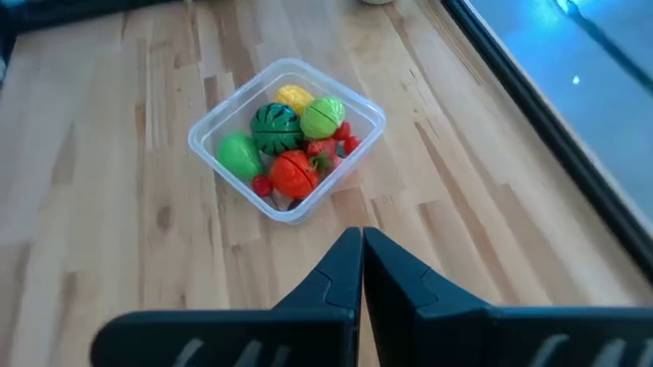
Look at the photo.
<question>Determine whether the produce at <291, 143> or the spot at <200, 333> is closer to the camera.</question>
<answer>Pretty sure it's the spot at <200, 333>.</answer>
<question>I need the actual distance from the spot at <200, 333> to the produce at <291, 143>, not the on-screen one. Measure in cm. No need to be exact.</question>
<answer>It comes to 34 centimetres.</answer>
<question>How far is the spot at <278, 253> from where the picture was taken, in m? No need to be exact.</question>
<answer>I'd estimate 0.37 metres.</answer>
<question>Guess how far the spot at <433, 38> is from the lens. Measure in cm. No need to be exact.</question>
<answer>Maybe 51 centimetres.</answer>
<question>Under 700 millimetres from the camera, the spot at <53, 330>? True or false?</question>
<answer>True</answer>
